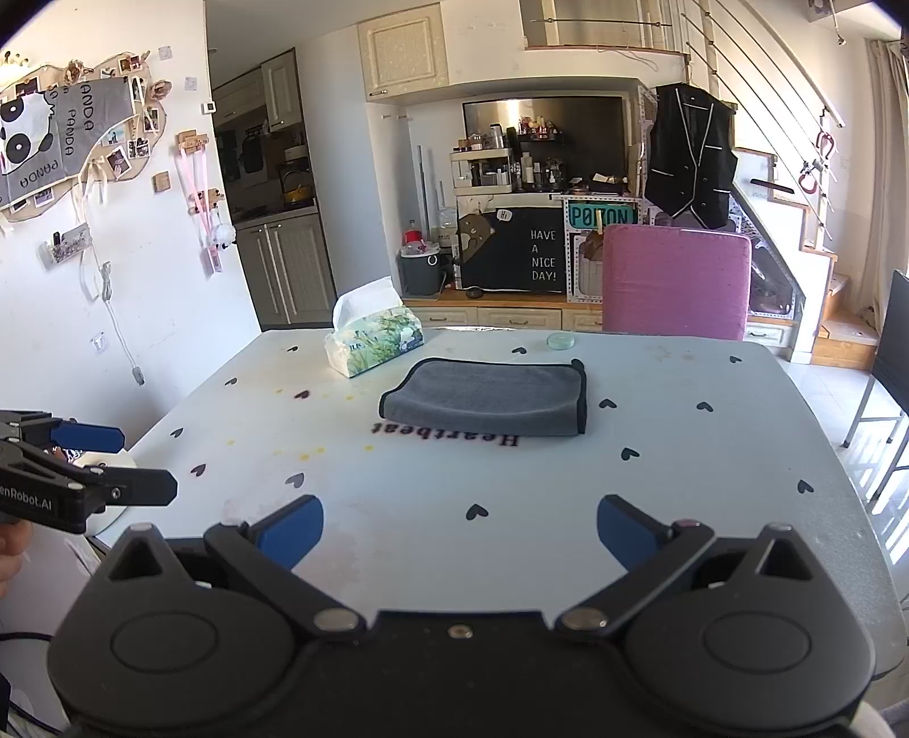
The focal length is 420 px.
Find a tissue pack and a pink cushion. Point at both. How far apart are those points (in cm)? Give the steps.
Tissue pack: at (374, 326), depth ≈ 77.2 cm
Pink cushion: at (667, 280), depth ≈ 178.3 cm
Difference across the image ≈ 120.5 cm
Depth difference = 178.3 - 77.2 = 101.1 cm
Straight-line distance = sqrt(difference across the image^2 + depth difference^2) = sqrt(120.5^2 + 101.1^2) = 157.3 cm
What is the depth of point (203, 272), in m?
1.197
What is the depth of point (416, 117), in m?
2.276
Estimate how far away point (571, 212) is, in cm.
197.1
